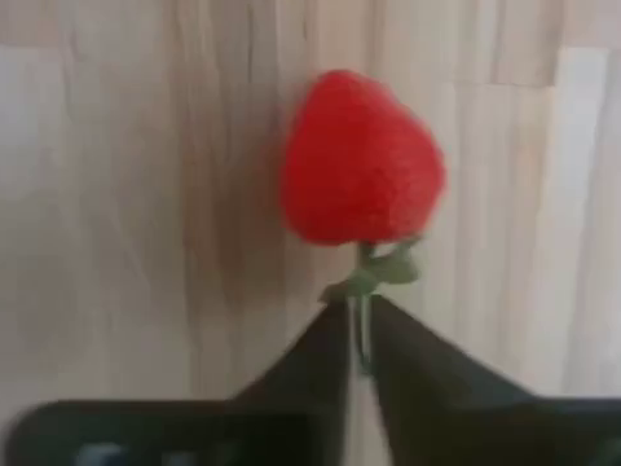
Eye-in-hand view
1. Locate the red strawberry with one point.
[362, 158]
